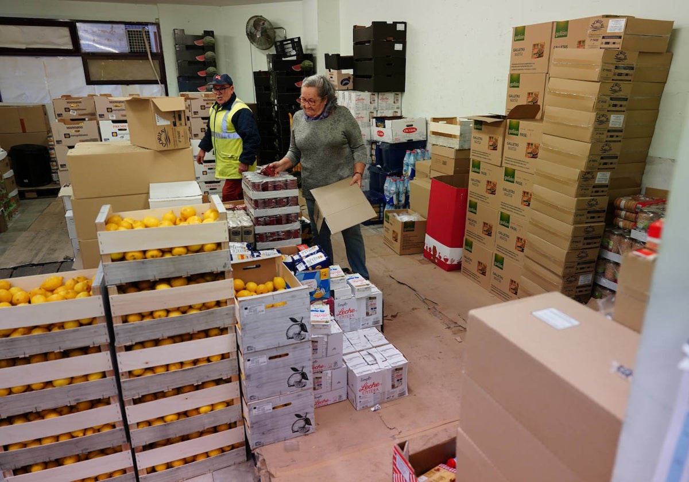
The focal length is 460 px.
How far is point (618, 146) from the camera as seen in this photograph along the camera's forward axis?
2.69 meters

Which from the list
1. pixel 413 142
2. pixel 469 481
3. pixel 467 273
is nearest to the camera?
pixel 469 481

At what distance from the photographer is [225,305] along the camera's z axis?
1.95m

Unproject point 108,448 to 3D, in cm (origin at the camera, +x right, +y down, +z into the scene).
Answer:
(-101, 89, 196)

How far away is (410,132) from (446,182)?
3.35 ft

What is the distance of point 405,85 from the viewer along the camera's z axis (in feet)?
17.6

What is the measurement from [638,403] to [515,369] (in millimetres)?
294

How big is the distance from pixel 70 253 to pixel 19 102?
4.57 metres

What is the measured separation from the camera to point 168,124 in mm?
2506

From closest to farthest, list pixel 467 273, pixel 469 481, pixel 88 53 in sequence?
pixel 469 481
pixel 467 273
pixel 88 53

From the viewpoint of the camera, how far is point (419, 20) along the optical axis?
494cm

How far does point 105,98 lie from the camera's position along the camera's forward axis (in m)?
5.78

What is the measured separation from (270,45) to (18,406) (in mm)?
7085

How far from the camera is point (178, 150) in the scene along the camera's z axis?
2592 mm

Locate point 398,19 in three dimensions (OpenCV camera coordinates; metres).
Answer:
(0.63, -2.58, 5.34)

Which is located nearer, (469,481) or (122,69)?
(469,481)

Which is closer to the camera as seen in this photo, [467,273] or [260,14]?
[467,273]

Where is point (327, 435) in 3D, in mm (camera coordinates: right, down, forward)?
(-82, 939, 2201)

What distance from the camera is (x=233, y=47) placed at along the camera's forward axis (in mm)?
8188

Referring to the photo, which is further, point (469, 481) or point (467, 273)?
point (467, 273)

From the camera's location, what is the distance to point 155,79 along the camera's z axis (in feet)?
27.0

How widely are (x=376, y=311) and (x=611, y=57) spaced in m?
1.96

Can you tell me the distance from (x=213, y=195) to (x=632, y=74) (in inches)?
93.7
